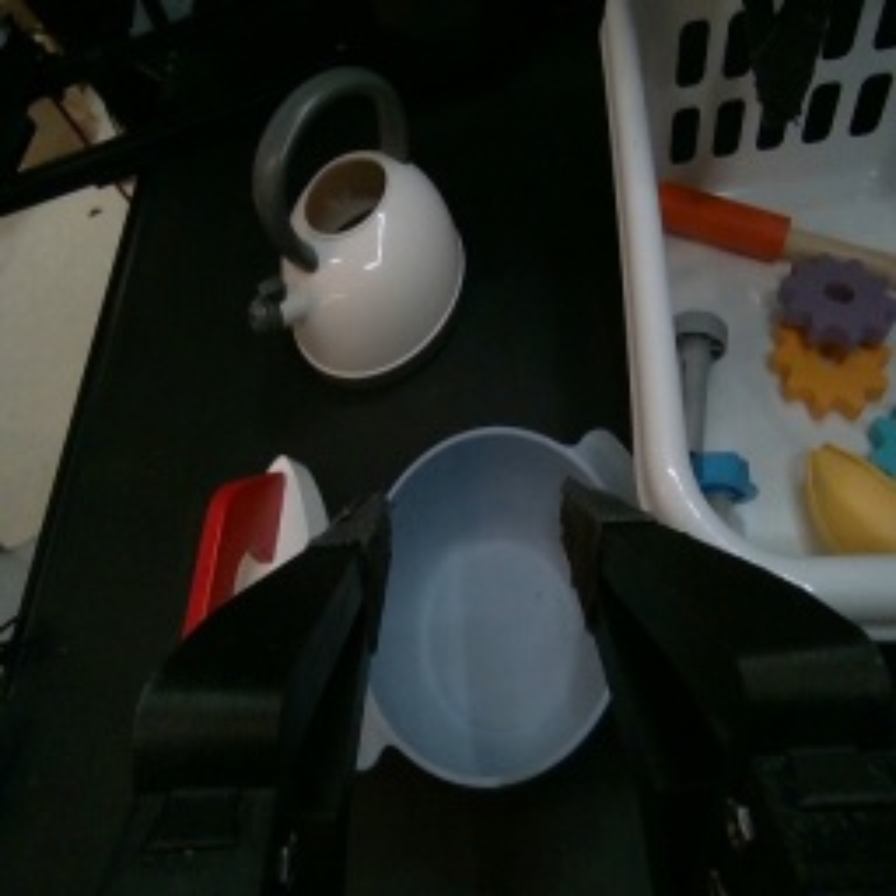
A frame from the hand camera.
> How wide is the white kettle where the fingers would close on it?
I'd say 11.5 cm.
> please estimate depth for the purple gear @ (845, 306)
About 27.3 cm.
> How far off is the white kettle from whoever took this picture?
Looks like 31.7 cm.
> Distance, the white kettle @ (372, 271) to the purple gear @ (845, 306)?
roughly 24.8 cm
